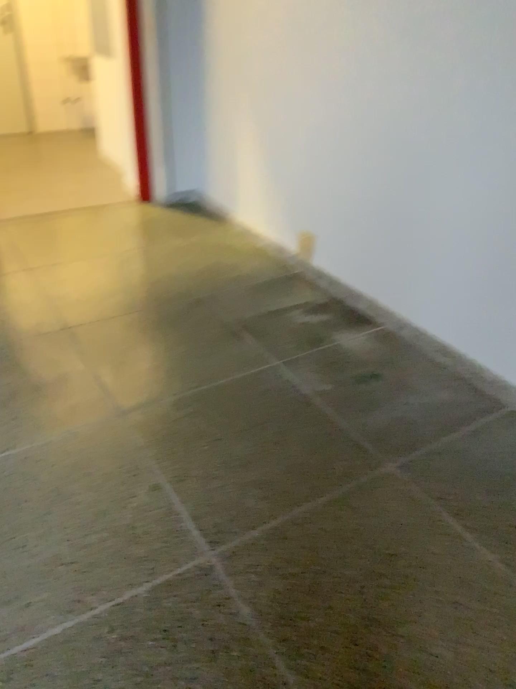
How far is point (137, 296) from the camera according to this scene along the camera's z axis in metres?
2.87

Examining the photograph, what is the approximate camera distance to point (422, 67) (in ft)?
7.11

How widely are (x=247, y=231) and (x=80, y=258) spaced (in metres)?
1.02

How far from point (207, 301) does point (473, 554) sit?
1.71m

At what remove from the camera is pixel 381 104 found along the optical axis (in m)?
2.38

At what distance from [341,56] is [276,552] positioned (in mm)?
2082

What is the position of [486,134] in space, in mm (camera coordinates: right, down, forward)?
(803, -707, 1992)

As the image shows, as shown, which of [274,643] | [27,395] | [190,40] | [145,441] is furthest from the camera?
[190,40]

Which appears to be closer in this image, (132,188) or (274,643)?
(274,643)

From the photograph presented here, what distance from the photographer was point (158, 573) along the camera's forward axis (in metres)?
1.52

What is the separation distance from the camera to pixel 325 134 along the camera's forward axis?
8.98 feet

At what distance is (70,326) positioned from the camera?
8.54 feet

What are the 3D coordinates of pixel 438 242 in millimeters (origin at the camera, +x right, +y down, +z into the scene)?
(734, -384, 2309)

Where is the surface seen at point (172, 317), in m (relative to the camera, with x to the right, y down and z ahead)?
(-0.40, -0.09, 2.70)

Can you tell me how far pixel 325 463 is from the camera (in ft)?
6.24

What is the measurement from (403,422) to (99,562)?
115 cm

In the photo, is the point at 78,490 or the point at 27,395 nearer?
the point at 78,490

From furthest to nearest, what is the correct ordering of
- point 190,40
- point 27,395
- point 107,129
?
point 107,129
point 190,40
point 27,395

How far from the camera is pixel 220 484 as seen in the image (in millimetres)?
1805

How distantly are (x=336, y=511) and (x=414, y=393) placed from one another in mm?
719

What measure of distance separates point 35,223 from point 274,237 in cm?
157

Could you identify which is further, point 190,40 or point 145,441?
point 190,40

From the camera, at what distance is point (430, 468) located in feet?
6.22
